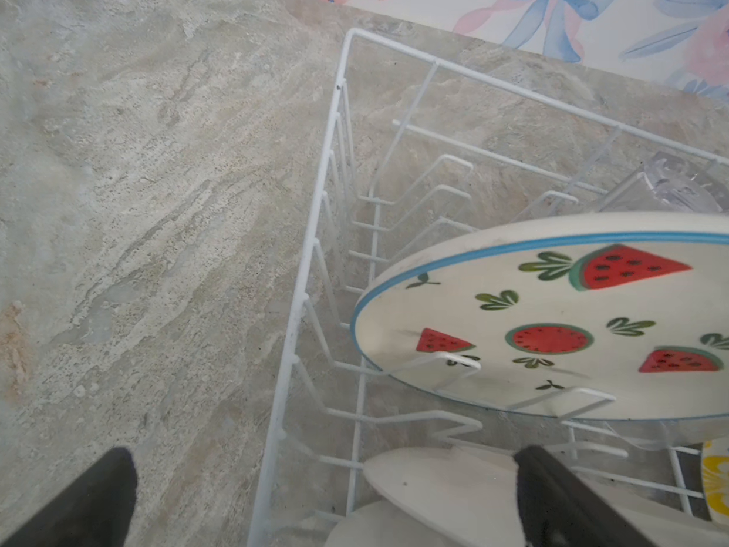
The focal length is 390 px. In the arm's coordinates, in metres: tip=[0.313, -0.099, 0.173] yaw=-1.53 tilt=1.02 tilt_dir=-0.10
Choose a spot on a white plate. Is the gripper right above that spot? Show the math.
White plate: at (639, 306)
Where the gripper would land: (262, 486)
Gap right in the picture ≈ 0.120 m
Gap up in the picture ≈ 0.050 m
Picture right, in the arm's axes = (cos(yaw), sin(yaw)) = (cos(-1.53), sin(-1.53)) = (0.041, -0.999)
Picture up, in the arm's axes = (-sin(yaw), cos(yaw)) = (0.999, 0.041)
Move = gap right × picture right + gap up × picture up = 0.120 × (0.041, -0.999) + 0.050 × (0.999, 0.041) = (0.055, -0.118) m
New position = tip + move = (0.313, -0.099) + (0.055, -0.118) = (0.368, -0.217) m
Distance to move = √(0.055² + (-0.118)²) = 0.130 m
Lined up (within 0.02 m)? 0.130 ≥ 0.02, so no
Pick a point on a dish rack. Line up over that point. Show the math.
Dish rack: at (385, 208)
Where the gripper would land: (262, 486)
Gap right in the picture ≈ 0.092 m
Gap up in the picture ≈ 0.195 m
Picture right, in the arm's axes = (cos(yaw), sin(yaw)) = (cos(-1.53), sin(-1.53)) = (0.041, -0.999)
Picture up, in the arm's axes = (-sin(yaw), cos(yaw)) = (0.999, 0.041)
Move = gap right × picture right + gap up × picture up = 0.092 × (0.041, -0.999) + 0.195 × (0.999, 0.041) = (0.199, -0.084) m
New position = tip + move = (0.313, -0.099) + (0.199, -0.084) = (0.512, -0.183) m
Distance to move = √(0.199² + (-0.084)²) = 0.216 m
Lined up before the move (within 0.02 m)? 0.216 ≥ 0.02, so no
